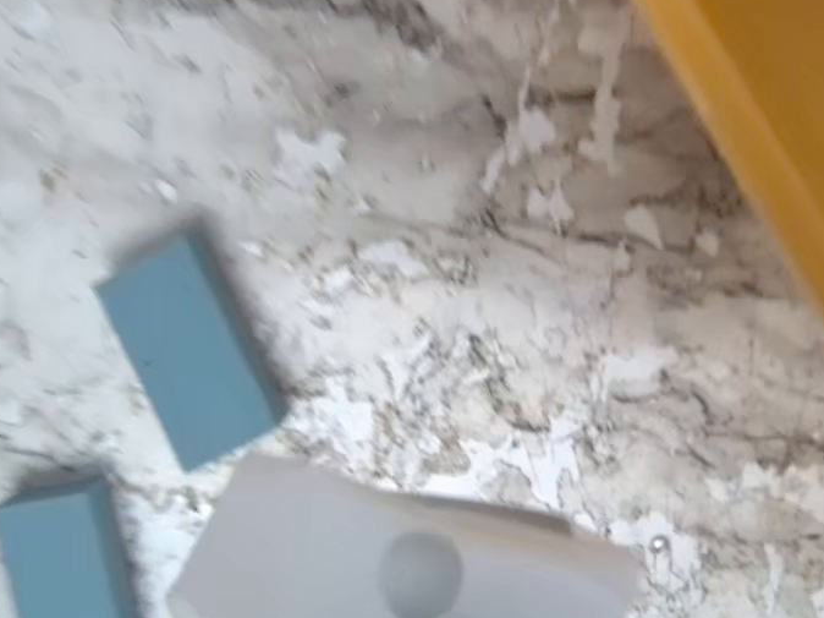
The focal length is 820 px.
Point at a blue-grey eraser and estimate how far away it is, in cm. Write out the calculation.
Position in the image: (171, 312)
Edges: (140, 375), (245, 323)
Apparent size = √((245 − 140)² + (375 − 323)²) = 117 px
Actual size ≈ 2.6 cm
Depth = focal length × actual size ÷ apparent size = 820 × 2.6 ÷ 117 = 18.2 cm
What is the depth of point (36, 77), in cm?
18.3
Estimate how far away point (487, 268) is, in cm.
17.7
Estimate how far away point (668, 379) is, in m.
0.175
